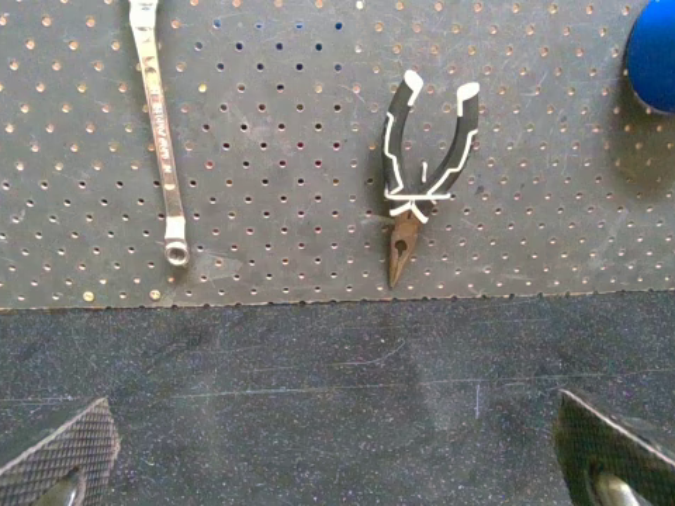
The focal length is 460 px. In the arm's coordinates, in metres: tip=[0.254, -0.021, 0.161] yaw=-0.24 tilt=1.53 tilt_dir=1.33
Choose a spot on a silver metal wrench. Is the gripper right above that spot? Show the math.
Silver metal wrench: pixel (162, 127)
Going straight down, the gripper lands: below the image
Error right in the image: about -0.124 m
Error up in the image: about 0.231 m
Image right, in the arm's axes = (cos(yaw), sin(yaw)) = (cos(-0.24), sin(-0.24)) = (0.971, -0.238)
Image up, in the arm's axes = (-sin(yaw), cos(yaw)) = (0.238, 0.971)
Move = error right * image right + error up * image up = -0.124 * (0.971, -0.238) + 0.231 * (0.238, 0.971) = (-0.065, 0.254) m
Target = tip + move = (0.254, -0.021) + (-0.065, 0.254) = (0.189, 0.233) m
Distance to move = sqrt((-0.065)^2 + 0.254^2) = 0.262 m
Lined up (within 0.02 m)? 0.262 >= 0.02, so no
